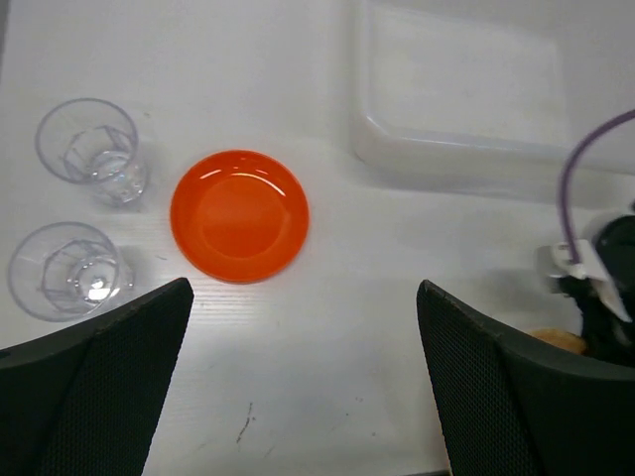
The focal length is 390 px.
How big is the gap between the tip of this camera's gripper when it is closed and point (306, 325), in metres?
0.295

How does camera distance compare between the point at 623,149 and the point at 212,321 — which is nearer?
the point at 212,321

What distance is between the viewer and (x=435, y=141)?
0.376 m

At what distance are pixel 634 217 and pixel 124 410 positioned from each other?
26.50 inches

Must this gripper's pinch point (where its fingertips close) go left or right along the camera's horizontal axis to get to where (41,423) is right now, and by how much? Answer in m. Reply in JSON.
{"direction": "left", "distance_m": 0.043}

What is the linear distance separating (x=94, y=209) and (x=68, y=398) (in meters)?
0.394

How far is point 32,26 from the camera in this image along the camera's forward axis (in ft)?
1.449

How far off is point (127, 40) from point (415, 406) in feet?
1.791

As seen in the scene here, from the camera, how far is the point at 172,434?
38.4cm

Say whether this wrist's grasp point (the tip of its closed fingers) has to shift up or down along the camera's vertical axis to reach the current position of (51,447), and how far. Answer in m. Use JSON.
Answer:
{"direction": "down", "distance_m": 0.022}

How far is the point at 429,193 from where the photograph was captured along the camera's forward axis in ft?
1.645

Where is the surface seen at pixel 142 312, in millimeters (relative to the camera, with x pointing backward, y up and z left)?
(-108, -20, 49)

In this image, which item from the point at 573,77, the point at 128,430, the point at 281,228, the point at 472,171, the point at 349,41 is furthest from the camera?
the point at 573,77

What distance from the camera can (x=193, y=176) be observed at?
43.2 centimetres

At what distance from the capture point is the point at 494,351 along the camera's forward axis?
8.3cm

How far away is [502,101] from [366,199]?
0.876 ft

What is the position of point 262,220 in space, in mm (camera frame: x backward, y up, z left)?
(-446, 24, 63)

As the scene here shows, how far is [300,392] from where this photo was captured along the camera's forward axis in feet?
1.370

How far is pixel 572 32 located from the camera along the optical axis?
584mm

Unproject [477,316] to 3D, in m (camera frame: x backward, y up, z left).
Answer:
(-0.105, -0.020, -0.043)

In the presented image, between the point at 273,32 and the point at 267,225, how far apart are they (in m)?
0.262

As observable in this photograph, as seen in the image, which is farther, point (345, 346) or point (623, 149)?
point (623, 149)

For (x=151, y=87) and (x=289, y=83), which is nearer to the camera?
(x=151, y=87)

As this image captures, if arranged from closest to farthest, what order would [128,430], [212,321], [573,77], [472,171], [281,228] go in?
[128,430] → [212,321] → [281,228] → [472,171] → [573,77]

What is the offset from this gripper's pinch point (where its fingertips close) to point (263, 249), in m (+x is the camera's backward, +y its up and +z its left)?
(-0.290, 0.008, 0.055)

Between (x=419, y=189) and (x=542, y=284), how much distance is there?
8.09 inches

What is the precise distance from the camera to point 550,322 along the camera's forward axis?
499 mm
